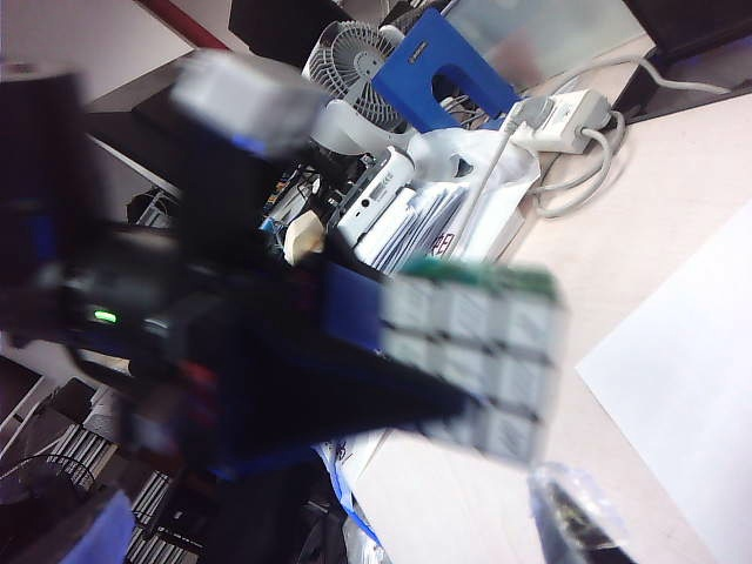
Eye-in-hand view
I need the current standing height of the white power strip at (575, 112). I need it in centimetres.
4.6

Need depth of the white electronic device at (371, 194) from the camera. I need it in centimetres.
75.0

